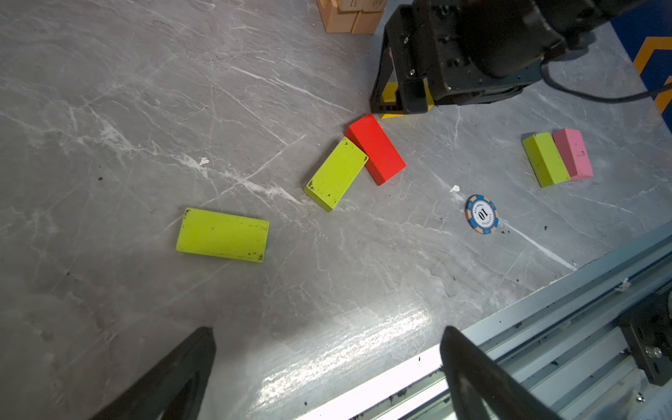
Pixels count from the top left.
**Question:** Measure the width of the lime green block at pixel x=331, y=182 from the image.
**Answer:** roughly 3.0 centimetres

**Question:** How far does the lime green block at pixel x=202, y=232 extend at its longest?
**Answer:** About 6.0 centimetres.

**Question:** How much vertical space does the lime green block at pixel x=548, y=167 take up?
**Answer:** It stands 1.6 centimetres high.

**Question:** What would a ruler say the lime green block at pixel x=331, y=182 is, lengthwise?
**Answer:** It measures roughly 6.2 centimetres.

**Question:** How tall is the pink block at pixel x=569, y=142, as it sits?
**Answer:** Its top is 1.6 centimetres up.

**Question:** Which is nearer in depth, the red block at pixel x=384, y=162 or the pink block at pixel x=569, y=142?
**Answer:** Going with the red block.

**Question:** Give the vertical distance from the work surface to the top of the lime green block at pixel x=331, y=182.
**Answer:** It reaches 1.5 centimetres.

